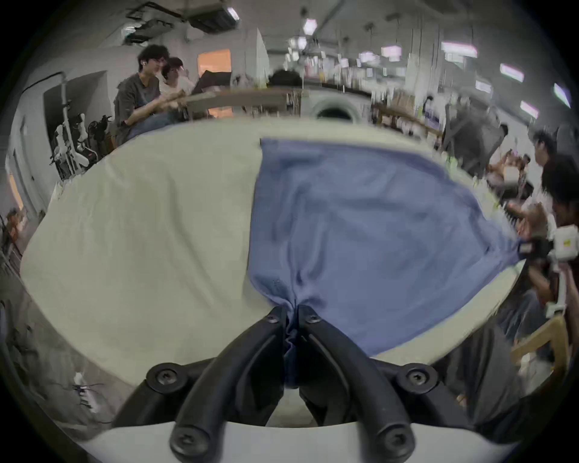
Prompt: how far away is the spot at pixel (229, 267) from the camera in this shot
(Unit: cm) Leave out the unit.
Response: 16.2

Prompt: depth of the spot at pixel (372, 107)
(Unit: cm) Leave out the unit.
Response: 108.1

Prompt: Estimate depth: the spot at pixel (310, 175). (Unit: cm) Leave out the unit.
Response: 27.2

Prompt: Please tell me the depth of the spot at pixel (203, 112) as seen from the camera. (Unit: cm) Leave out the unit.
Response: 100.3

Prompt: Tell me which of the spot at pixel (321, 260) and the spot at pixel (374, 92) is more distant from the lens.
Response: spot at pixel (374, 92)

Prompt: How far are the spot at pixel (374, 92) and the spot at pixel (321, 260) from each other, in cm? Leave out the unit.
Response: 161.0

Prompt: Tell me how far into the scene the spot at pixel (340, 160) sits, measured from the camera. (Unit: cm) Leave out the unit.
Response: 32.2

